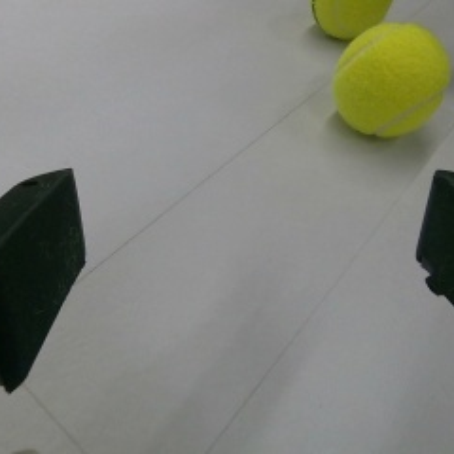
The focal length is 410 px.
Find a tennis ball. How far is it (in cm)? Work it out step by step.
Pixel: (394, 67)
Opposite edges: (353, 42), (428, 116)
Apparent size = √((428 - 353)² + (116 - 42)²) = 105 px
Actual size ≈ 6.2 cm
Distance from the camera = focal length × actual size / apparent size = 410 × 6.2 / 105 = 24.2 cm
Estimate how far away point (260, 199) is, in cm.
22.7
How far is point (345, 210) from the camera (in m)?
0.226
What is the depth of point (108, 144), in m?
0.249
